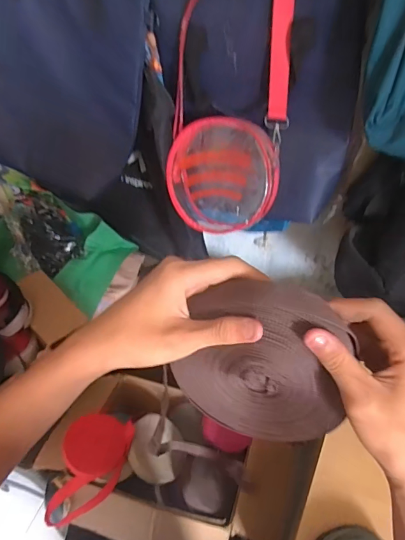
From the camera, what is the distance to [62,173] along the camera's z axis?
87.3cm

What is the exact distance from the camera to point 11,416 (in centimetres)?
28.0

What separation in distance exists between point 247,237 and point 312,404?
0.87 metres

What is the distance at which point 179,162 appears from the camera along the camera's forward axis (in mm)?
823

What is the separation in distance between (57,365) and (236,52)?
2.065ft

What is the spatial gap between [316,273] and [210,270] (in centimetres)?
90.9

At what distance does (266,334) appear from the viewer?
27.0 centimetres

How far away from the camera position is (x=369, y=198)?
772 mm

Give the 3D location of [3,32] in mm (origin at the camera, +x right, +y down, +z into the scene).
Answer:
(-364, -433, 815)

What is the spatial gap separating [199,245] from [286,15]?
0.48m

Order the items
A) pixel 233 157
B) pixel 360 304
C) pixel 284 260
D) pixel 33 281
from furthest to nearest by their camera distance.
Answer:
pixel 284 260 > pixel 33 281 > pixel 233 157 > pixel 360 304

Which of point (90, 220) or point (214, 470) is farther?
point (90, 220)

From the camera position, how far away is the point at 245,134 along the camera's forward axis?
2.488 feet

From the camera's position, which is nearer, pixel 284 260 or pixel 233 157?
pixel 233 157

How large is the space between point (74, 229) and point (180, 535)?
0.81 meters

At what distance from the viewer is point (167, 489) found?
0.84 metres

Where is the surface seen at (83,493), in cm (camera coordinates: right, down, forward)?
(-25.0, 47.3, 81.7)

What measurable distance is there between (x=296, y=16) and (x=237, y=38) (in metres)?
0.10

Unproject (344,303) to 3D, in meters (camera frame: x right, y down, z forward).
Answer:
(0.097, 0.023, 0.267)

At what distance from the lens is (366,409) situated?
24.0 cm

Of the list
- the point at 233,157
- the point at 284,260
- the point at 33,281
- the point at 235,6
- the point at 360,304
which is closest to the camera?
the point at 360,304

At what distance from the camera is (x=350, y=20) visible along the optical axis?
63.1 centimetres

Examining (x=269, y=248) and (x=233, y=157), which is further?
(x=269, y=248)
